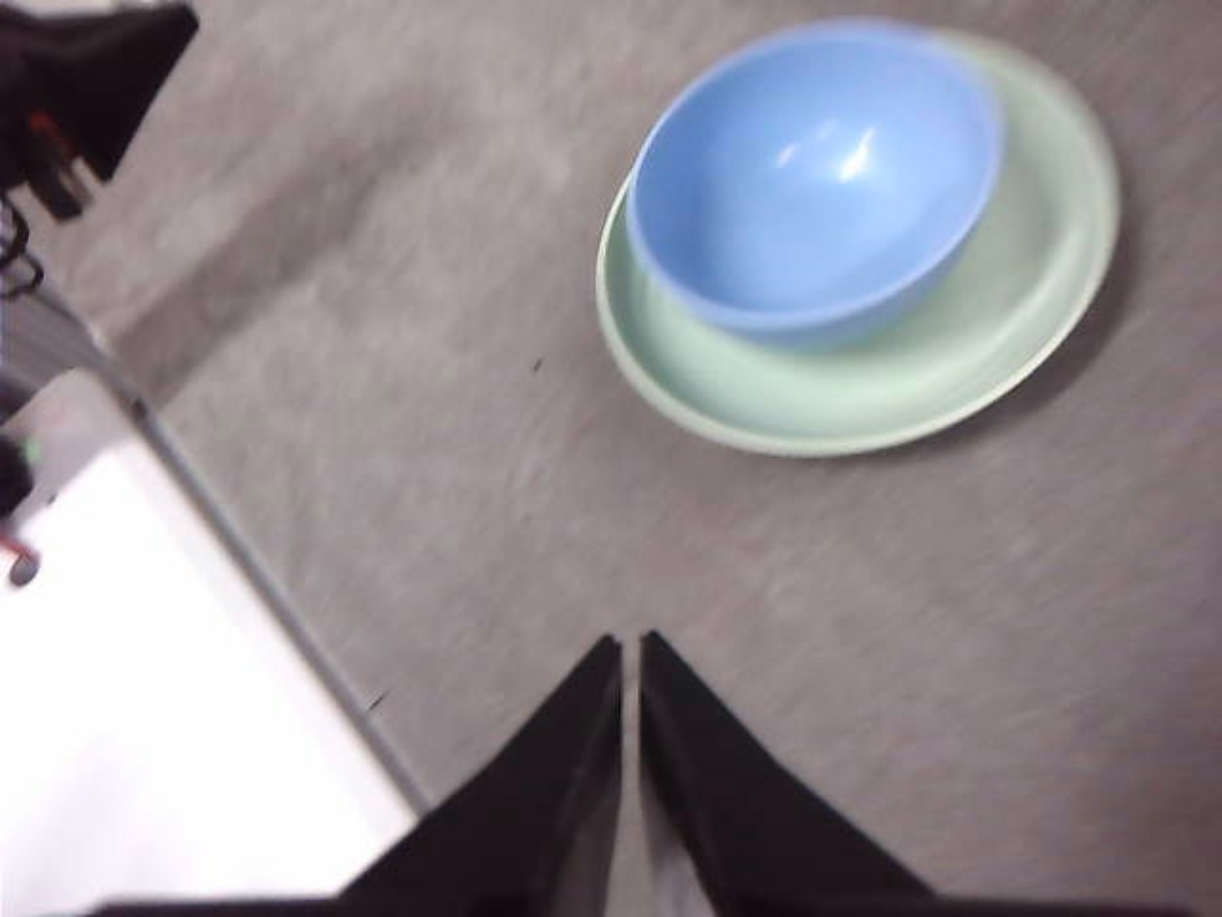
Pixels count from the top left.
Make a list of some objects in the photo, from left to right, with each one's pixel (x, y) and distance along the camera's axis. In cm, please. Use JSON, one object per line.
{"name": "blue bowl", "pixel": [816, 184], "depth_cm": 37.7}
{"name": "light green plate", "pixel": [1039, 255], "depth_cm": 33.0}

